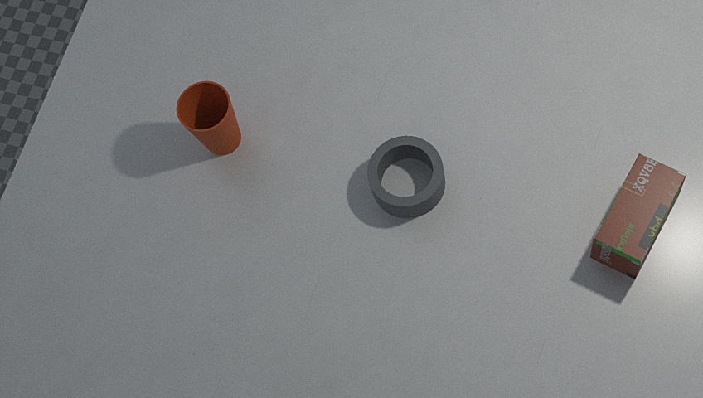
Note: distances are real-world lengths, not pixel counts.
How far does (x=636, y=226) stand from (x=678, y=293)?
0.385 feet

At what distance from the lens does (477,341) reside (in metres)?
1.451

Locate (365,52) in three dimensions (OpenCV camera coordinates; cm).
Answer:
(2.0, -21.5, 162.5)

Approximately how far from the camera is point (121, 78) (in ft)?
5.475

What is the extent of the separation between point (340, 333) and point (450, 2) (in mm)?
520

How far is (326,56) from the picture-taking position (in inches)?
64.25

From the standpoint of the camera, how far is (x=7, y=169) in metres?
2.646

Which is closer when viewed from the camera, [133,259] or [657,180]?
[657,180]

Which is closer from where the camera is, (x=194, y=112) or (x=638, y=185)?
(x=638, y=185)

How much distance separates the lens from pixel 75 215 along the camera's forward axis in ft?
5.243

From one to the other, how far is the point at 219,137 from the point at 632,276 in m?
0.586

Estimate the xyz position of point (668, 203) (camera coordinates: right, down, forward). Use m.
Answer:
(0.401, 0.006, 1.398)

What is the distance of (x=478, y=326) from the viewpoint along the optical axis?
1.457 metres

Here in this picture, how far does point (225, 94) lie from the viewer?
1522 millimetres

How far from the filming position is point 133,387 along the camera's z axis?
1.495 metres

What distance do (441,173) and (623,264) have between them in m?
0.266

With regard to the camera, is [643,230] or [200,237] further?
[200,237]
